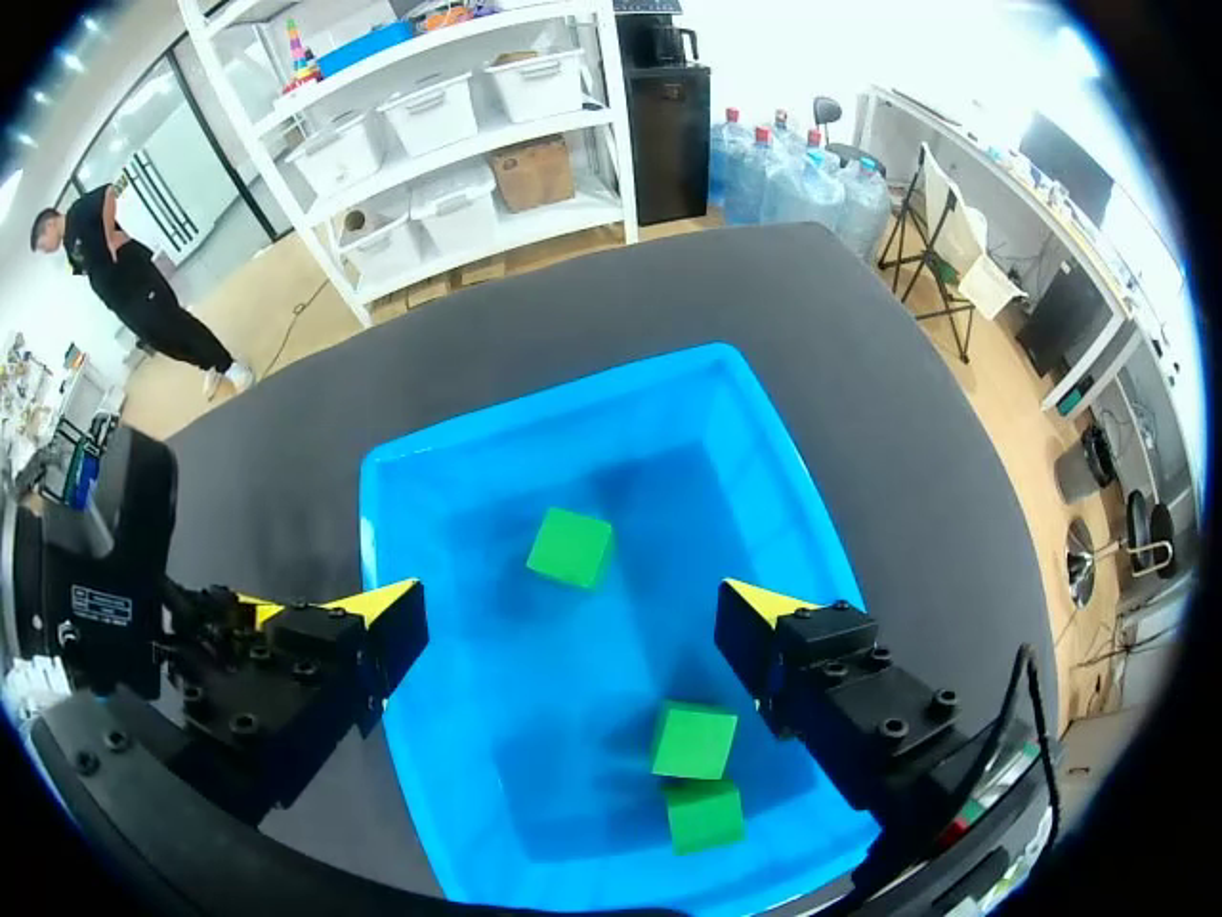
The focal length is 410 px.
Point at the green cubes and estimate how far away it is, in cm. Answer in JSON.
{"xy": [569, 547], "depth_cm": 16.7}
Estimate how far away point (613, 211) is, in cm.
129.9
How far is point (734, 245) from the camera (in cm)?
29.7
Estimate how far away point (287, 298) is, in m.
1.66
